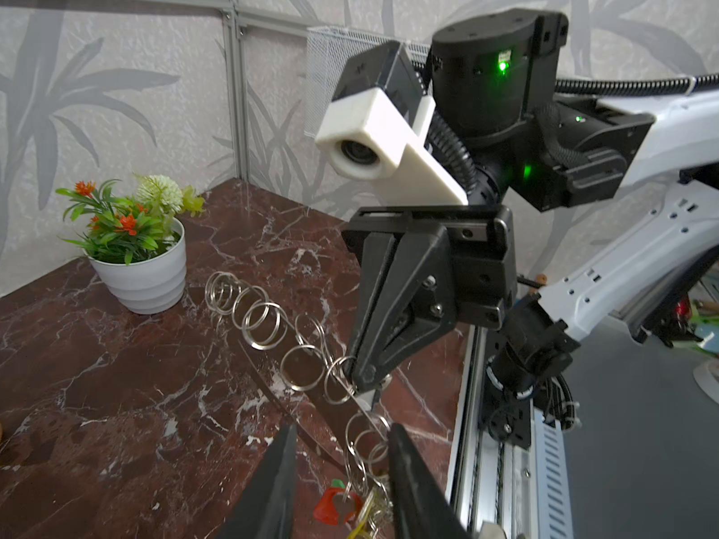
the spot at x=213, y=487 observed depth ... 33.2 cm
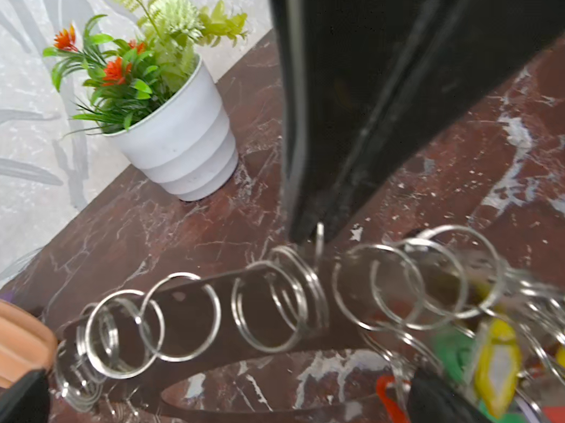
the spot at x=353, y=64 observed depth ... 5.4 cm
